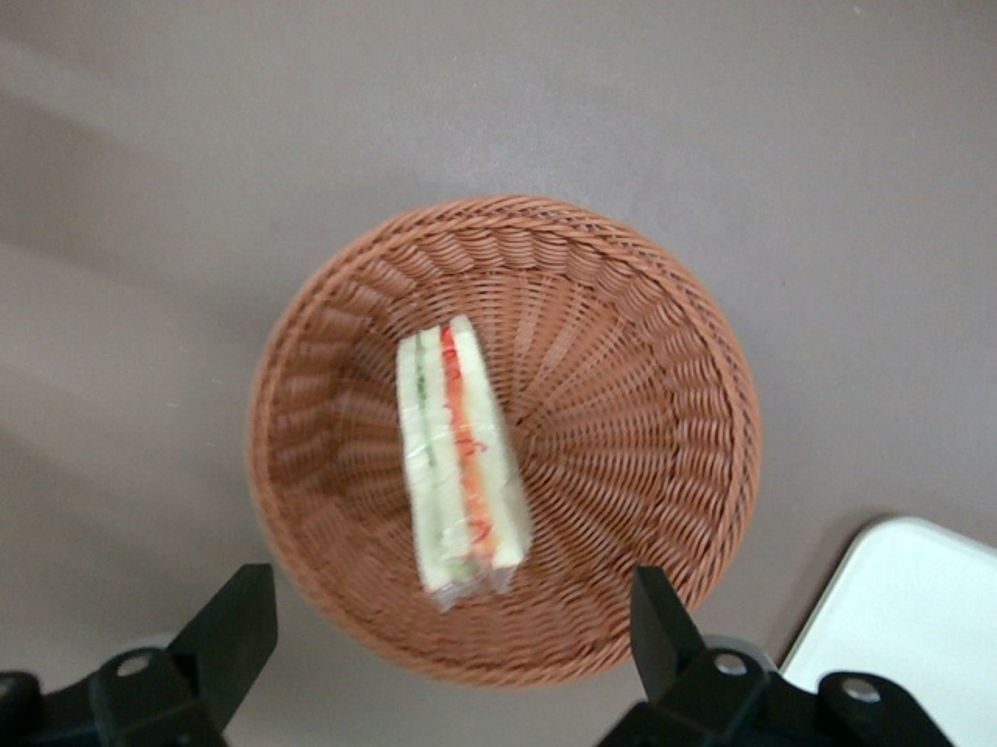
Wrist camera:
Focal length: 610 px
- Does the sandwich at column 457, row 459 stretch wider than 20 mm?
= Yes.
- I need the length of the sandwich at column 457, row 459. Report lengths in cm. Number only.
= 14.6
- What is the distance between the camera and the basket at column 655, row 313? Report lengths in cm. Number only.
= 34.7
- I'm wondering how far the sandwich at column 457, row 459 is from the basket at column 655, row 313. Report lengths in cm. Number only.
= 14.2
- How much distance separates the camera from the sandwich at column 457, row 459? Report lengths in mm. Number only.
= 300
